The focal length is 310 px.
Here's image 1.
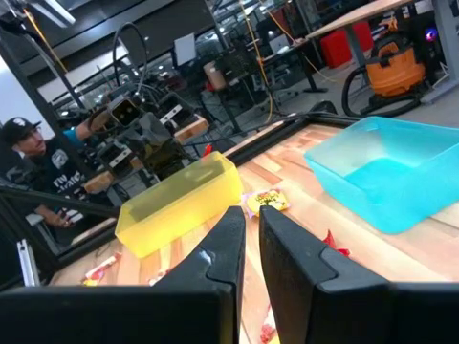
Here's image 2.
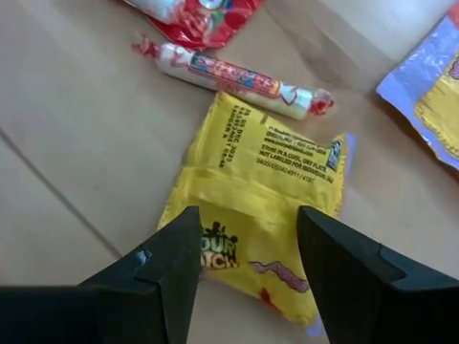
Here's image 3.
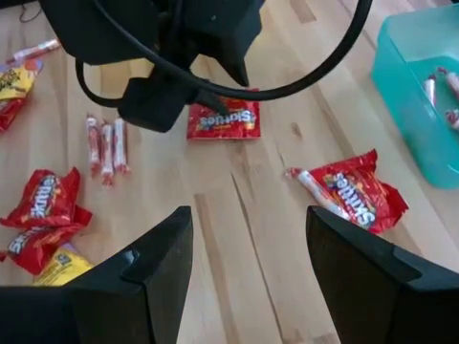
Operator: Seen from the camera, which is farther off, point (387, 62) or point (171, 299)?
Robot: point (387, 62)
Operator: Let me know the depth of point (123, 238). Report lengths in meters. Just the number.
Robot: 0.31
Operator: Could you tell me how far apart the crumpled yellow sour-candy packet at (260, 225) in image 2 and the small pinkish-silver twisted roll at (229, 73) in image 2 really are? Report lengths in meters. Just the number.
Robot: 0.06
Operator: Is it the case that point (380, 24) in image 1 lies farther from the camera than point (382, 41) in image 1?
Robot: Yes.
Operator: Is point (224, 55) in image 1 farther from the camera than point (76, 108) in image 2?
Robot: Yes.
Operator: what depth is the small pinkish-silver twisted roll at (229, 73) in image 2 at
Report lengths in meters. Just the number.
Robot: 0.12
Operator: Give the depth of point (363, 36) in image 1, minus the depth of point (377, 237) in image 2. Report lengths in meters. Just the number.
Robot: 3.73
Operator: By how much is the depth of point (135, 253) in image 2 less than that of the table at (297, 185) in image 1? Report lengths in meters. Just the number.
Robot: 0.47
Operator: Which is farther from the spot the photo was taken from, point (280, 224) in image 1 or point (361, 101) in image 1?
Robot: point (361, 101) in image 1
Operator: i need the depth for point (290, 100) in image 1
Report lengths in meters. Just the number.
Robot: 4.50
